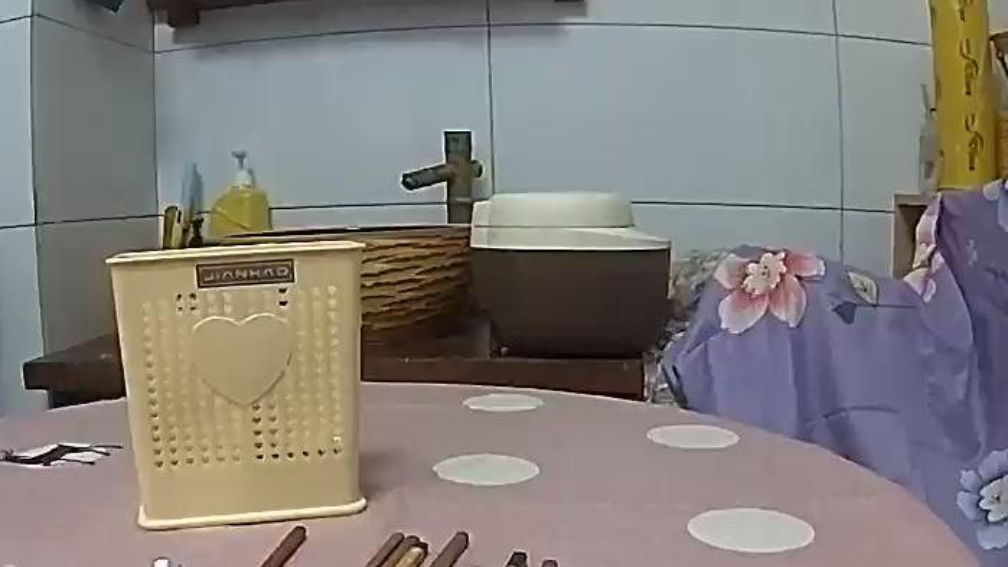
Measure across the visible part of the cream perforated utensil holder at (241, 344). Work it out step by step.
Actual size ≈ 12.8 cm
Opposite edges: (126, 393), (358, 373)
Size in the image = √((358 − 126)² + (393 − 373)²) = 233 px
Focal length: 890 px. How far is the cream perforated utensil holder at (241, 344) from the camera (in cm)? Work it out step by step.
Depth = focal length × actual size ÷ size in the image = 890 × 12.8 ÷ 233 = 48.9 cm
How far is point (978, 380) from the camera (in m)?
0.905
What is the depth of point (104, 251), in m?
1.321
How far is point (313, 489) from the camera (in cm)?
50.0
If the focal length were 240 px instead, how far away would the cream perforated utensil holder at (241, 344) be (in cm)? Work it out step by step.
Depth = focal length × actual size ÷ size in the image = 240 × 12.8 ÷ 233 = 13.2 cm
